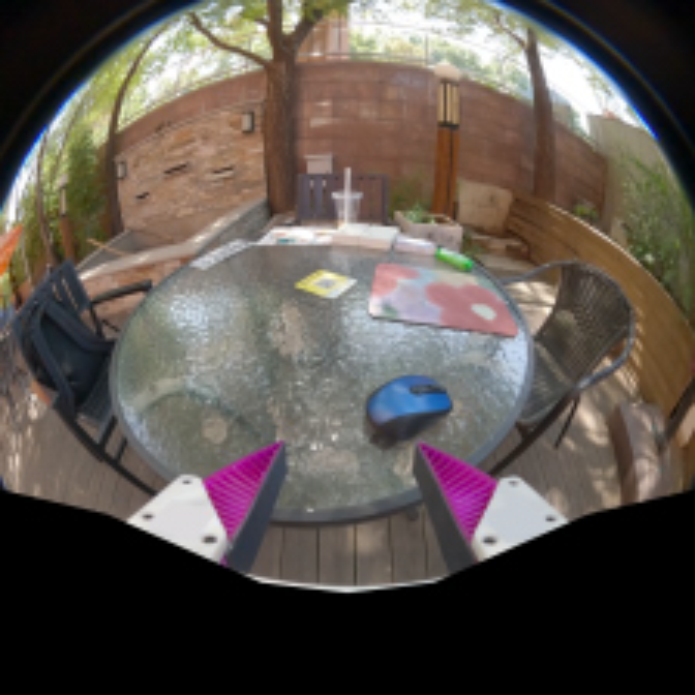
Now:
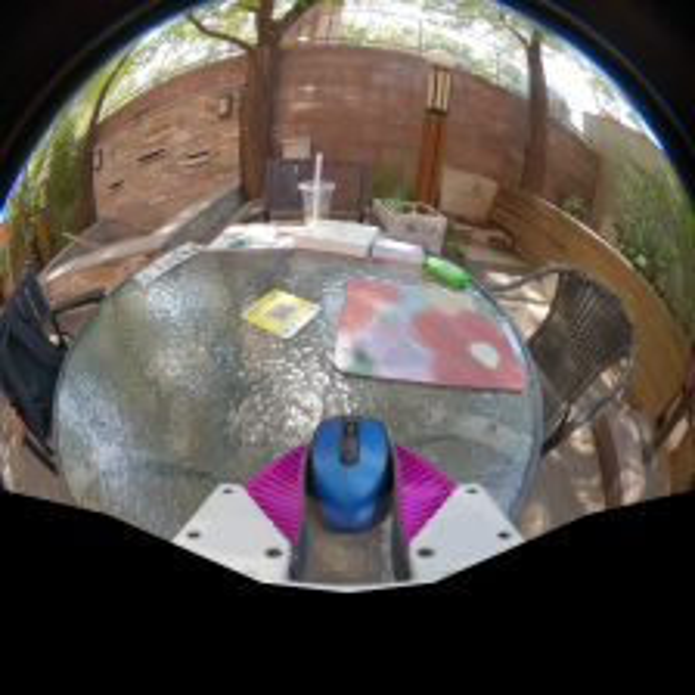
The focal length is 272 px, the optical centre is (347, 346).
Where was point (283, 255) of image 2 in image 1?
[323, 249]
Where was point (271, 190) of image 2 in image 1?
[302, 202]
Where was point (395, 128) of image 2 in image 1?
[412, 143]
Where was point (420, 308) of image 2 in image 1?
[433, 282]
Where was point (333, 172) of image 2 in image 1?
[358, 184]
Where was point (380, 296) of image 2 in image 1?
[401, 274]
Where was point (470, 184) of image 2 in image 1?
[485, 195]
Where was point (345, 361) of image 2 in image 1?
[377, 311]
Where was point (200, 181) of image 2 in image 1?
[227, 194]
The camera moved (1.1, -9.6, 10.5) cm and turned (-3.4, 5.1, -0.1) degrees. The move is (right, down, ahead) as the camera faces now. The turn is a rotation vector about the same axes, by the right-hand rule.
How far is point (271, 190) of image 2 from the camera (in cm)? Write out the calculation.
In image 1: (302, 202)
Lens distortion: too large to triangulate
Estimated depth ≈ 107.4 cm
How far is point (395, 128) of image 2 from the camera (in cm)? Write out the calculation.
In image 1: (412, 143)
Lens distortion: too large to triangulate
Estimated depth ≈ 242.7 cm
